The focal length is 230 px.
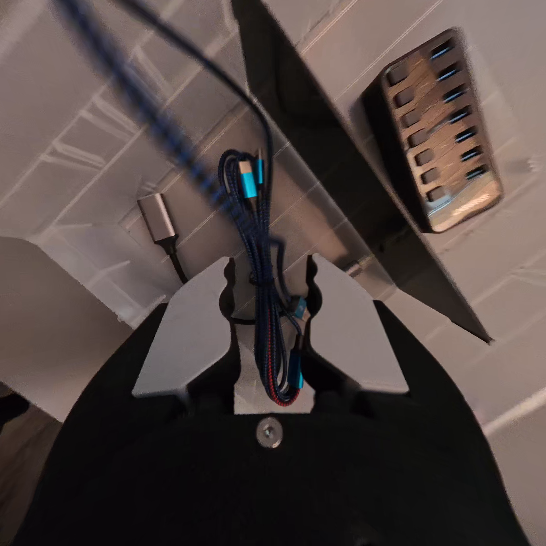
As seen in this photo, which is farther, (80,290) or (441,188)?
(80,290)

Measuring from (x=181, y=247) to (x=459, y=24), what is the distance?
0.240 metres

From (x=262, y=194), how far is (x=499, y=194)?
15.4 cm

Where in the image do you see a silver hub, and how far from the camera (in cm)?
(440, 133), 13.9 cm

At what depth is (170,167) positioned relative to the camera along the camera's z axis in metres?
0.158

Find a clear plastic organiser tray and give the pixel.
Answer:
(88, 124)

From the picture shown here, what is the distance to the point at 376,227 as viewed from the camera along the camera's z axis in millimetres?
140

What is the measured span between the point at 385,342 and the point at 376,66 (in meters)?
0.182

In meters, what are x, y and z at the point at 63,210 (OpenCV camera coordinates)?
(-0.110, -0.033, 0.120)

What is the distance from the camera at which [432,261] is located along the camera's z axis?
11.0 cm

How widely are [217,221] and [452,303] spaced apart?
0.511 ft

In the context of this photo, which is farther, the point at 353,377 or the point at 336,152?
the point at 336,152

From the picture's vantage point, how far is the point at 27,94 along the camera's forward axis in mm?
70

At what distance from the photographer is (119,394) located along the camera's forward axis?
61 mm

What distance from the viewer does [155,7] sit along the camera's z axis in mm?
76

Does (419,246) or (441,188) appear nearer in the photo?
(419,246)

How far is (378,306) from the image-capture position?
0.090 m

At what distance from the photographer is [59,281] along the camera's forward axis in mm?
180

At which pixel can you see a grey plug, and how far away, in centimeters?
(157, 215), 16.0 centimeters

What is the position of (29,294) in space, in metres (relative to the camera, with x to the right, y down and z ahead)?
(-0.193, 0.017, 0.181)
